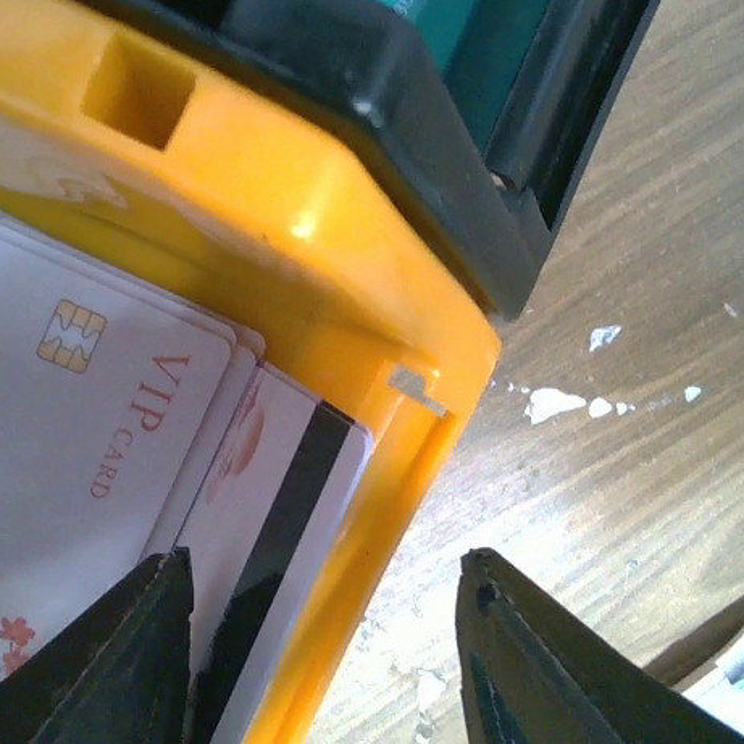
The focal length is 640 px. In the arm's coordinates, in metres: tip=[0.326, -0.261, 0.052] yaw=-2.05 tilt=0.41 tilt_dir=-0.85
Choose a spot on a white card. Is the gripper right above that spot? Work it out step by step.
White card: at (25, 417)
Spot straight below the gripper: (316, 570)
Offset right in the image ~ -0.049 m
Offset up in the image ~ 0.025 m
Image right, in the arm's axes = (cos(yaw), sin(yaw)) = (cos(-2.05), sin(-2.05)) = (-0.461, -0.887)
Image up, in the arm's axes = (-sin(yaw), cos(yaw)) = (0.887, -0.461)
Move = offset right * image right + offset up * image up = -0.049 * (-0.461, -0.887) + 0.025 * (0.887, -0.461) = (0.045, 0.032) m
Goal = tip + move = (0.326, -0.261) + (0.045, 0.032) = (0.371, -0.229) m
Distance to move = sqrt(0.045**2 + 0.032**2) = 0.055 m
Lined up (within 0.02 m)? 0.055 >= 0.02, so no
